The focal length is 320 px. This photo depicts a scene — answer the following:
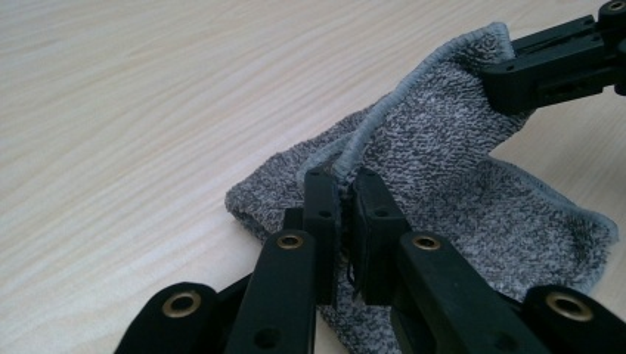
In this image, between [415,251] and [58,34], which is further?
[58,34]

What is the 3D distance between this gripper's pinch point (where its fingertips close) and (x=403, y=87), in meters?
0.050

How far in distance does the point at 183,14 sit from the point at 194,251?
230 millimetres

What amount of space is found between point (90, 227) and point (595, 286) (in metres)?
0.263

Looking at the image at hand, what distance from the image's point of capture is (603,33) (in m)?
0.127

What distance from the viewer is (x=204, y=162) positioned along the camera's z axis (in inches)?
7.74

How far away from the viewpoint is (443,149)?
110 mm

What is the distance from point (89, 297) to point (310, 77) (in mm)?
193

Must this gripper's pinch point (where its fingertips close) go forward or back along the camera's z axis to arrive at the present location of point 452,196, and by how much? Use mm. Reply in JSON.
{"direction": "forward", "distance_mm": 56}

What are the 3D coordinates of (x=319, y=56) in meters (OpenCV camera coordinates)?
(0.005, -0.097, 0.258)

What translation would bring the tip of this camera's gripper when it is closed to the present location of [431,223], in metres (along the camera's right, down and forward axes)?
(0.052, 0.016, 0.052)

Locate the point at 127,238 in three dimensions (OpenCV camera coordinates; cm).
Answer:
(-9.8, 3.2, 16.8)

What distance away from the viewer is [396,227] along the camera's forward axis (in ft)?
0.243

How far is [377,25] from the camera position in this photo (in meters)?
0.285

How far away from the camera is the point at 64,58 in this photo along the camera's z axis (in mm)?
249

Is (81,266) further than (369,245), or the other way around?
(81,266)

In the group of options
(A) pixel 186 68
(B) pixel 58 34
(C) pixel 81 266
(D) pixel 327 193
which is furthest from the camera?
(B) pixel 58 34

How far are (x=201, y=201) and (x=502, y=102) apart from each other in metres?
0.157

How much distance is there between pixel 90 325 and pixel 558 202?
9.64 inches

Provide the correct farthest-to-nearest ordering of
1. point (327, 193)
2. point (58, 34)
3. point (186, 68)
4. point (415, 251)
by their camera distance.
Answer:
point (58, 34)
point (186, 68)
point (327, 193)
point (415, 251)

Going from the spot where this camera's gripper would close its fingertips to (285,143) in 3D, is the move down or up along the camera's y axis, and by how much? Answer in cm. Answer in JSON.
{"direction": "up", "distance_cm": 2.9}

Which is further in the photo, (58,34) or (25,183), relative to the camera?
(58,34)

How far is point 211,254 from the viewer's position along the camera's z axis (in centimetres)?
16.5

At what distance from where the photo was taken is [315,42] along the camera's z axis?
0.269 meters

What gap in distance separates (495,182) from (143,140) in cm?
21.3

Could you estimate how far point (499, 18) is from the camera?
0.979ft

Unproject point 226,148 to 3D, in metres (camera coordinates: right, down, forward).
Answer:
(-0.055, -0.018, 0.203)
